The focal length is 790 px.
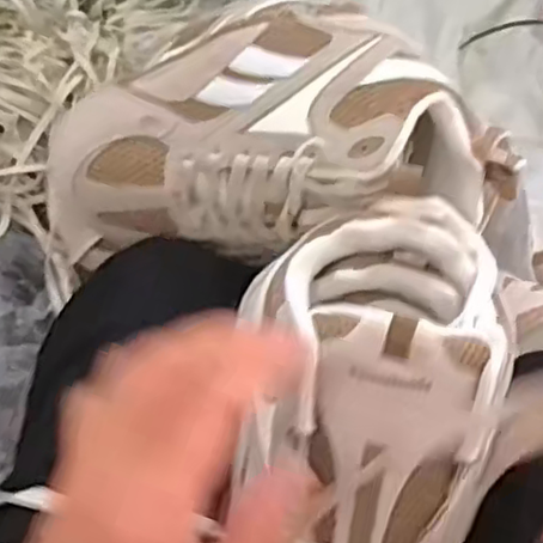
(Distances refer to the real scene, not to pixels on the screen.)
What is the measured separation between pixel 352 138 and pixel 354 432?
140 millimetres

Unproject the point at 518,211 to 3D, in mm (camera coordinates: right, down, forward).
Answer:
(191, -47, 607)

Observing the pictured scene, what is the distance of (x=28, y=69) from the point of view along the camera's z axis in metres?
0.808

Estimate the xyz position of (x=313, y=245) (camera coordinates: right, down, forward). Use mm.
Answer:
(21, -13, 385)

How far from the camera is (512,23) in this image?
3.418 ft

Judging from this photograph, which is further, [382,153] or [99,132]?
[99,132]

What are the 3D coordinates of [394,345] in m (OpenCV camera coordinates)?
(0.051, 0.030, 0.333)

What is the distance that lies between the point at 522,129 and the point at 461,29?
0.172m

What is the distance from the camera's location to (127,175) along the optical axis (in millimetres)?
435

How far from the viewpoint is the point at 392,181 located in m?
0.391

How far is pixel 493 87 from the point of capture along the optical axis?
3.267 ft

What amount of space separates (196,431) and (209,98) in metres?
0.224

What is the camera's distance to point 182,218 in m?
0.445

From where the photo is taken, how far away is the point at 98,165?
1.416 feet

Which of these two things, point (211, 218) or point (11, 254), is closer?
point (211, 218)

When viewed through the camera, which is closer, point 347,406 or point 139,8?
point 347,406

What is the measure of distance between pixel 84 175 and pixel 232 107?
93 mm

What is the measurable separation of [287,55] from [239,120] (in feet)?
0.135

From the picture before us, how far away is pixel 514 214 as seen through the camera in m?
0.609

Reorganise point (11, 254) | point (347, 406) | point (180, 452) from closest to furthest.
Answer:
point (180, 452)
point (347, 406)
point (11, 254)

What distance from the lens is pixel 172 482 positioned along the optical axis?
0.740ft

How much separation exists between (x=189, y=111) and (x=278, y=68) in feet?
0.178

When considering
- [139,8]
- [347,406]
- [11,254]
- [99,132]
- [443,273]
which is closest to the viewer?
[347,406]
